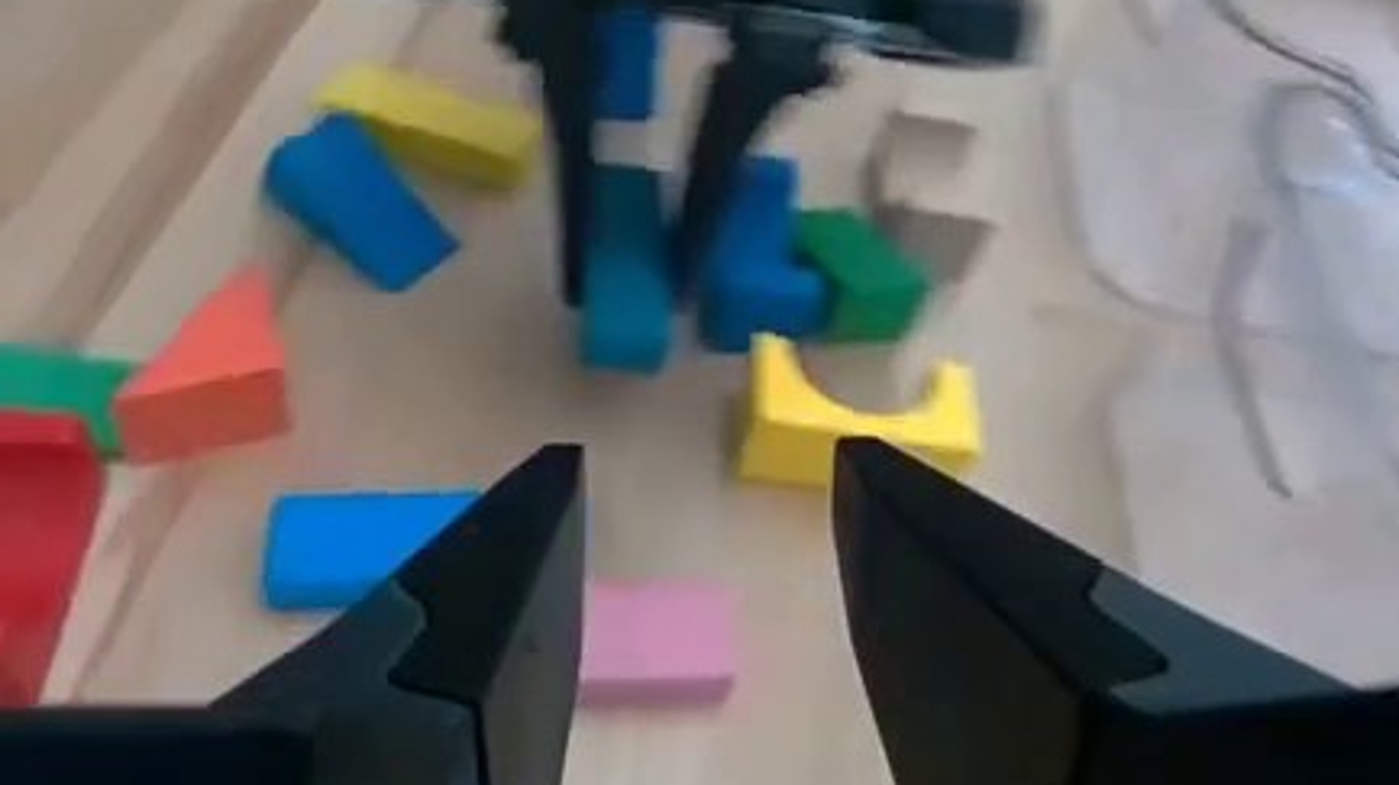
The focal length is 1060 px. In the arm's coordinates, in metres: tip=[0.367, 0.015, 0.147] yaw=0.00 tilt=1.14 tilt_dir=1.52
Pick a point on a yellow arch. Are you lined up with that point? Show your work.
Yellow arch: pixel (799, 421)
Going straight down, the gripper lands: below the image
Offset right in the image: about 0.054 m
Offset up in the image: about 0.107 m
Image right, in the arm's axes = (cos(yaw), sin(yaw)) = (cos(0.00), sin(0.00)) = (1.000, 0.000)
Image up, in the arm's axes = (-sin(yaw), cos(yaw)) = (0.000, 1.000)
Move = offset right * image right + offset up * image up = 0.054 * (1.000, 0.000) + 0.107 * (0.000, 1.000) = (0.054, 0.107) m
Goal = tip + move = (0.367, 0.015) + (0.054, 0.107) = (0.421, 0.122) m
Distance to move = sqrt(0.054^2 + 0.107^2) = 0.120 m
Lined up (within 0.02 m)? 0.120 >= 0.02, so no
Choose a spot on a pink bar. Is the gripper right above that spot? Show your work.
Pink bar: pixel (663, 625)
Going straight down, the gripper lands: below the image
Offset right in the image: about 0.019 m
Offset up in the image: about 0.056 m
Image right, in the arm's axes = (cos(yaw), sin(yaw)) = (cos(0.00), sin(0.00)) = (1.000, 0.000)
Image up, in the arm's axes = (-sin(yaw), cos(yaw)) = (0.000, 1.000)
Move = offset right * image right + offset up * image up = 0.019 * (1.000, 0.000) + 0.056 * (0.000, 1.000) = (0.019, 0.056) m
Goal = tip + move = (0.367, 0.015) + (0.019, 0.056) = (0.386, 0.071) m
Distance to move = sqrt(0.019^2 + 0.056^2) = 0.059 m
Lined up (within 0.02 m)? 0.059 >= 0.02, so no
